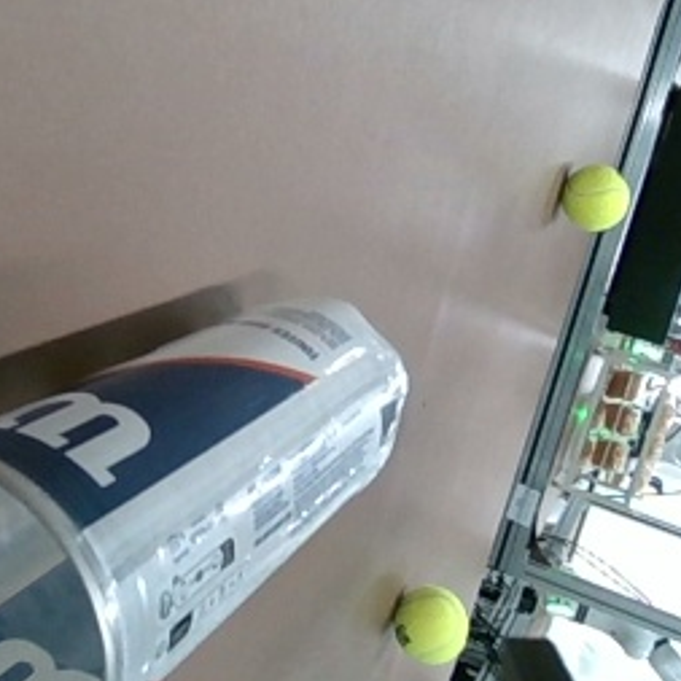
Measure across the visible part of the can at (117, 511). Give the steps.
Actual size ≈ 7.0 cm
Edge pixels: (19, 410), (221, 618)
Apparent size = √((221 - 19)² + (618 - 410)²) = 290 px
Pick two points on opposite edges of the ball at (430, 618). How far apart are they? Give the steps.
Actual size ≈ 6.5 cm
Edge pixels: (430, 588), (430, 663)
Apparent size = 663 - 588 = 75 px
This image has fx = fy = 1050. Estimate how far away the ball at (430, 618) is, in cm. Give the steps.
Depth = focal length × actual size / apparent size = 1050 × 6.5 / 75 = 91.0 cm
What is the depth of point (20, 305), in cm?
26.9
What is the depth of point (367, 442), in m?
0.343
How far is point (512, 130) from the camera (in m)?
0.758
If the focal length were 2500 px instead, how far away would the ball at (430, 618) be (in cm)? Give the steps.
Depth = focal length × actual size / apparent size = 2500 × 6.5 / 75 = 216.7 cm
